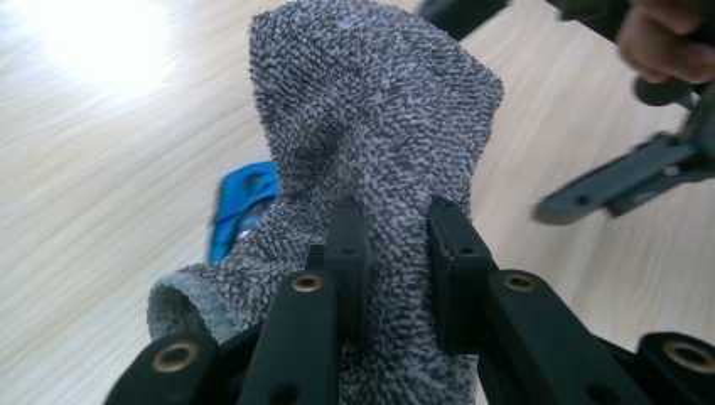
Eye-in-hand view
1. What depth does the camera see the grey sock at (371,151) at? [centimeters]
9.0
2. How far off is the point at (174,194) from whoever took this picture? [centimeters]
22.2
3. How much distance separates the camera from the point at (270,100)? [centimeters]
9.7
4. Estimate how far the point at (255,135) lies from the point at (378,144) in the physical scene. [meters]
0.184
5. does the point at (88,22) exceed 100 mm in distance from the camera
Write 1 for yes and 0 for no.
1
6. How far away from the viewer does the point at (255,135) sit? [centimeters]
25.4
